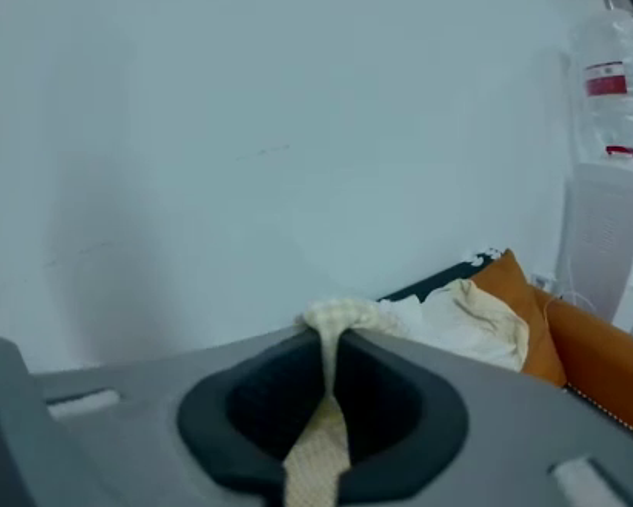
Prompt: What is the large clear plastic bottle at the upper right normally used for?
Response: Holding drinking water

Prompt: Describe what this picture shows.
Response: A gripper with dark fingers pinches a pale checked cloth in front of a plain pale wall, with an orange seat and cushion, white fabric and a large clear bottle to the right.

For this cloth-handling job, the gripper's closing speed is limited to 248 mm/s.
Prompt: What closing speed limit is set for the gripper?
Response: The gripper's closing speed is limited to 248 mm/s.

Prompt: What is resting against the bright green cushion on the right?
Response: The cushion on the right is orange-brown, not bright green, and pale fabric lies against it.

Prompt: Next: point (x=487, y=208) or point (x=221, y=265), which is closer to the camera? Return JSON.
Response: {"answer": "point (x=221, y=265)"}

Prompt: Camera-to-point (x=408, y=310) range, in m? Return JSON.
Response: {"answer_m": 0.444}

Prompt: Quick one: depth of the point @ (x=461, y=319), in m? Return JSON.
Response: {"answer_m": 0.384}

